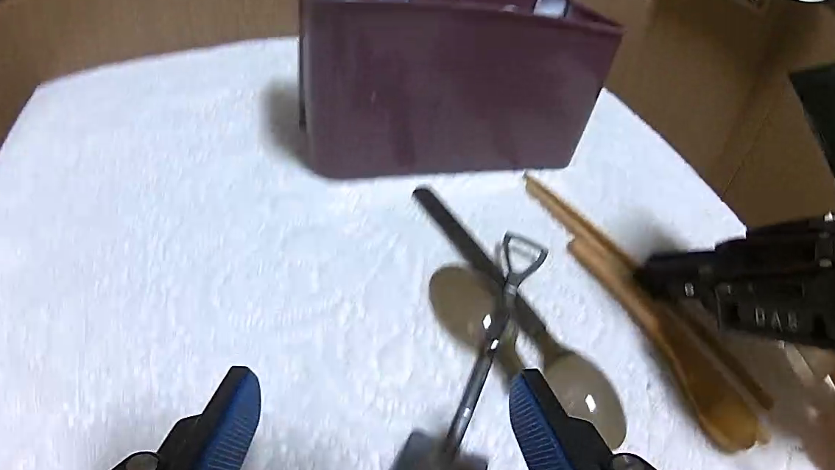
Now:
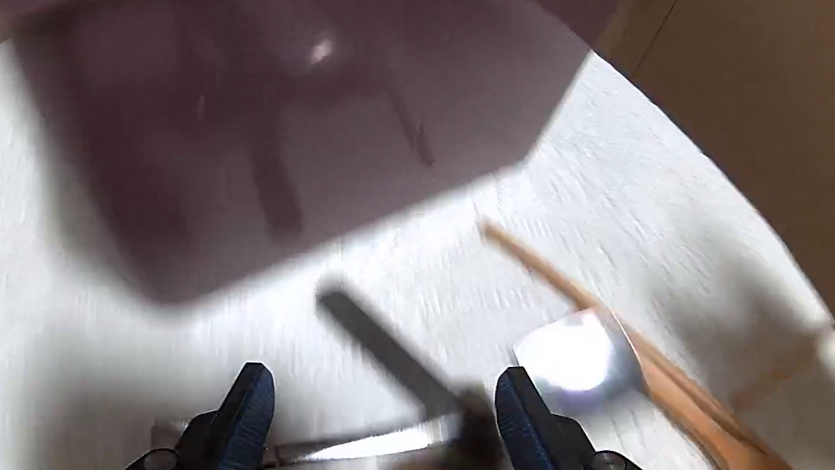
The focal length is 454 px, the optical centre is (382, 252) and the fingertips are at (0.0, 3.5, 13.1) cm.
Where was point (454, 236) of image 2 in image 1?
[504, 186]
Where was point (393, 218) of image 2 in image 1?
[470, 171]
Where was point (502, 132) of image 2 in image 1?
[543, 131]
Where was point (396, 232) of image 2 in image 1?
[469, 176]
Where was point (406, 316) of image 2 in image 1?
[462, 211]
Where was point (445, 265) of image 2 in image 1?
[493, 196]
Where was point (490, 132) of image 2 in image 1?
[535, 132]
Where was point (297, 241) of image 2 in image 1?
[411, 168]
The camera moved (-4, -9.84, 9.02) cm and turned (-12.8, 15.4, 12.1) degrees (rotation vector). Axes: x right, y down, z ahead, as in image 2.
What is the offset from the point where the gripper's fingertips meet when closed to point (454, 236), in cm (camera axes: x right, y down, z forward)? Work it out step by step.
Match in image 1: (504, 186)
Lens distortion: small
With the camera's turn undone = (504, 186) rotated by (12.8, -15.4, -12.1) degrees = (355, 69)
Parallax in y = 69 - 236 = -167 px
Pixels from centre = 69 - 252 = -183 px
Depth = (focal length * move down - pixels from centre * move ahead) / parallax = (454 * (-9.84) - (-183) * 9.02) / (-167) = (-4467.36 - (-1650.66)) / (-167) = -2816.7 / (-167) = 16.9 cm
Right of the camera = (x - centre x) * depth / focal length = (454 - 382) * 16.9 / 454 = 2.7 cm
Down from the camera = (y - centre y) * depth / focal length = (236 - 252) * 16.9 / 454 = -0.6 cm
Offset = (right, down, depth) - fingertips = (2.7, -0.6, 16.9) - (0.0, 3.5, 13.1) = (2.7, -4.1, 3.8) cm
Would closing now pinch that exact spot? no
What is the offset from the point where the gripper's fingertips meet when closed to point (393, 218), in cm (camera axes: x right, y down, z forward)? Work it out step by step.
Match in image 1: (470, 171)
Lens distortion: small
With the camera's turn undone = (470, 171) rotated by (12.8, -15.4, -12.1) degrees = (318, 57)
Parallax in y = 57 - 218 = -161 px
Pixels from centre = 57 - 252 = -195 px
Depth = (focal length * move down - pixels from centre * move ahead) / parallax = (454 * (-9.84) - (-195) * 9.02) / (-161) = (-4467.36 - (-1758.9)) / (-161) = -2708.46 / (-161) = 16.8 cm
Right of the camera = (x - centre x) * depth / focal length = (393 - 382) * 16.8 / 454 = 0.4 cm
Down from the camera = (y - centre y) * depth / focal length = (218 - 252) * 16.8 / 454 = -1.3 cm
Offset = (right, down, depth) - fingertips = (0.4, -1.3, 16.8) - (0.0, 3.5, 13.1) = (0.4, -4.8, 3.7) cm
Would closing now pinch that exact spot? no
